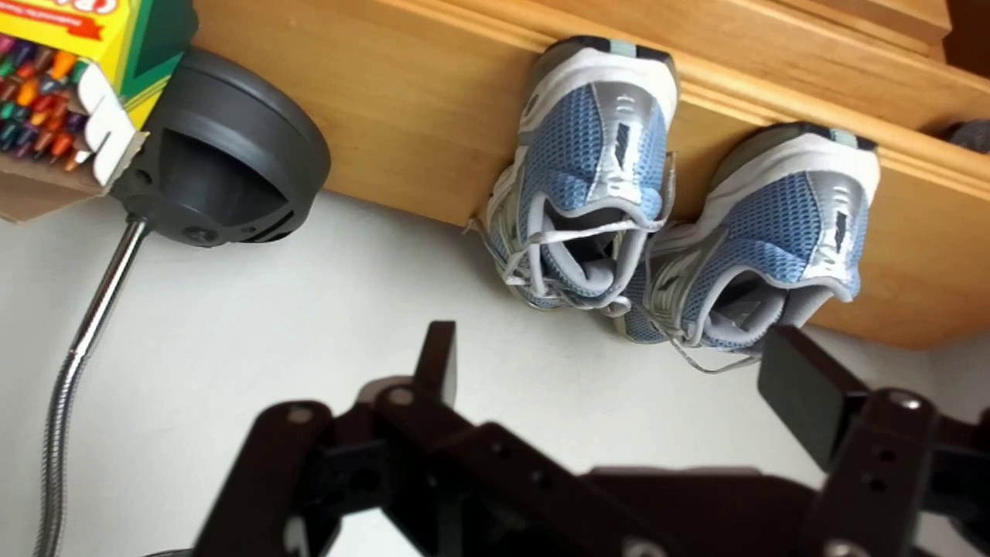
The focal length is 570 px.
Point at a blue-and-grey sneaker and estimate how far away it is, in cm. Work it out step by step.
Location: (747, 268)
Opposite edges: (729, 350), (769, 127)
Size in the image = sqrt((769 - 729)^2 + (350 - 127)^2) = 227 px
True size: about 13.6 cm
Distance from the camera = focal length * true size / size in the image = 570 * 13.6 / 227 = 34.1 cm
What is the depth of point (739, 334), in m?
0.349
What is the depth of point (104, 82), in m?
0.269
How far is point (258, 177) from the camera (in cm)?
39.9
